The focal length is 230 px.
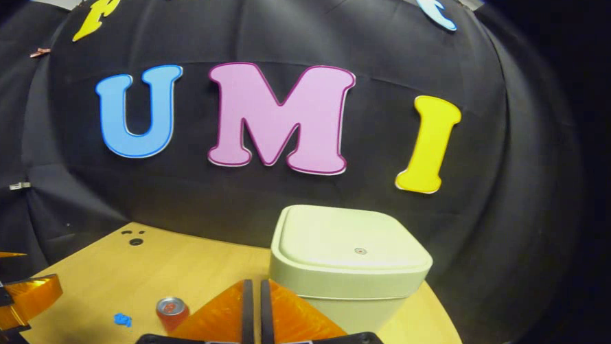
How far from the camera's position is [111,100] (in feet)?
1.470

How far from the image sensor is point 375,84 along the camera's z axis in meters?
0.501

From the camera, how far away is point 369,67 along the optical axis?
0.487m

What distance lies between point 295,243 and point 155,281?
0.483 m

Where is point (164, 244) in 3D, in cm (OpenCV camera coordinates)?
(-47.7, 28.5, 61.1)

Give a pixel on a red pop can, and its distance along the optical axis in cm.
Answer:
[171, 312], 23.9 cm

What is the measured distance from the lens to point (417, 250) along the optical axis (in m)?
0.239

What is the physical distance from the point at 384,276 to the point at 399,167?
0.441m

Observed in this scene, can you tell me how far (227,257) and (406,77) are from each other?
2.592 feet

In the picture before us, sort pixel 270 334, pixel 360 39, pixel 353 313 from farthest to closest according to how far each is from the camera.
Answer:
pixel 360 39 → pixel 353 313 → pixel 270 334

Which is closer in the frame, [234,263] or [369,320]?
[369,320]

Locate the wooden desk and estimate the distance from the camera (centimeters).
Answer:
(116, 279), 36.5 centimeters

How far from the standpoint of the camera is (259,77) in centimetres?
48.7

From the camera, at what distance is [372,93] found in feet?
1.668

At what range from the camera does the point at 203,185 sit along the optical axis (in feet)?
1.921

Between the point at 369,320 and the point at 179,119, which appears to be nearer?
the point at 369,320

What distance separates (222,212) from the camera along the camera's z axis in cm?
63.3

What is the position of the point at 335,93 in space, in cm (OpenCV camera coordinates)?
(8.0, -21.5, 50.4)

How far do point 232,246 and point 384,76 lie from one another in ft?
2.459

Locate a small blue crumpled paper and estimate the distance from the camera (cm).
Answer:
(123, 320), 24.3 cm

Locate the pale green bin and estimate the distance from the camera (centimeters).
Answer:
[349,252], 22.4 centimeters
